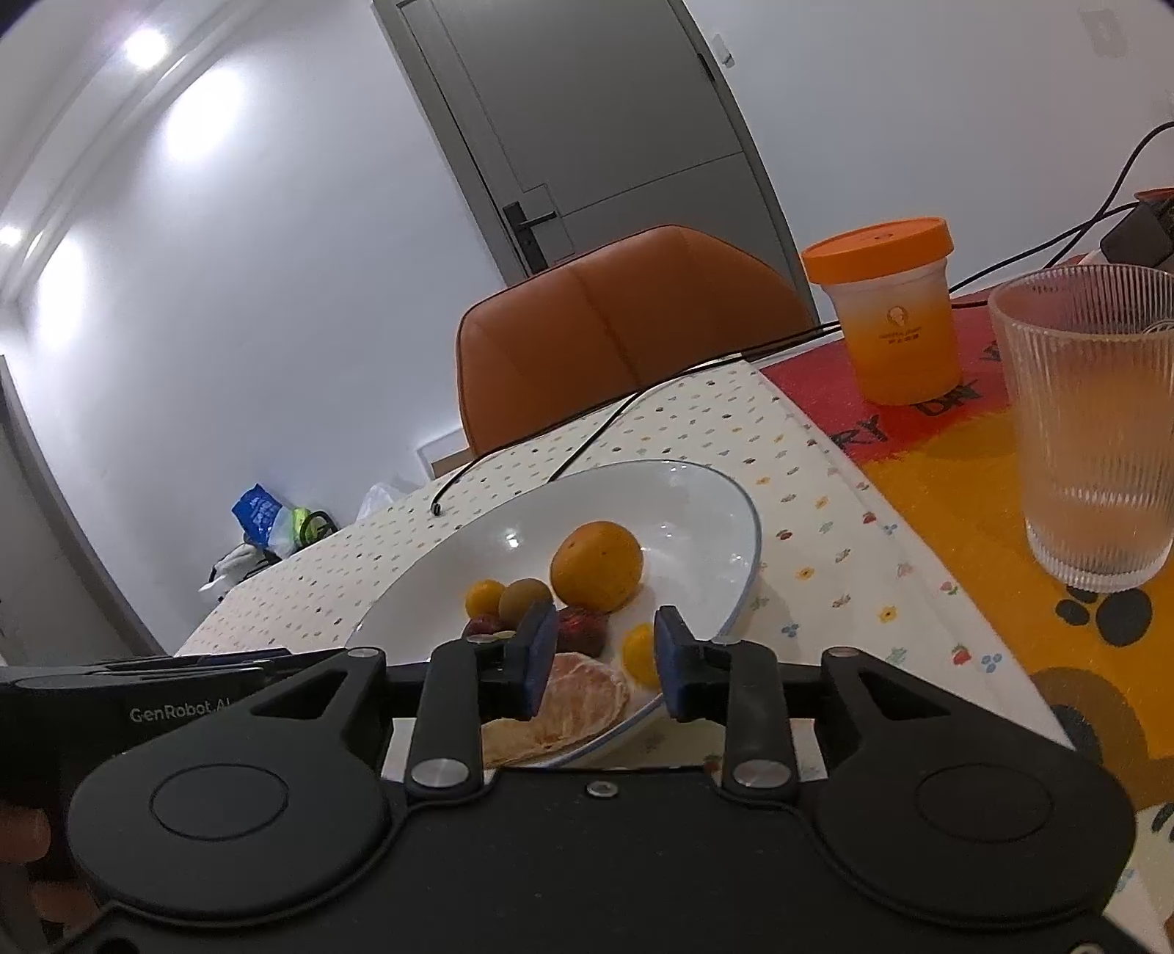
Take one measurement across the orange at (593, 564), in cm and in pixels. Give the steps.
True span ≈ 3.9 cm
Edge pixels: (554, 556), (640, 574)
Span in the image = √((640 − 554)² + (574 − 556)²) = 88 px
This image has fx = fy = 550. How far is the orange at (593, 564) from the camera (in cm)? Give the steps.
Distance from the camera = focal length × true span ÷ span in the image = 550 × 3.9 ÷ 88 = 24.4 cm
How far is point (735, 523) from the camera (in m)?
0.218
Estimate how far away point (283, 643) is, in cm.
38.0
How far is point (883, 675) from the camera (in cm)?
7.7
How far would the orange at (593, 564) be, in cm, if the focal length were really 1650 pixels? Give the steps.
Distance from the camera = focal length × true span ÷ span in the image = 1650 × 3.9 ÷ 88 = 73.1 cm
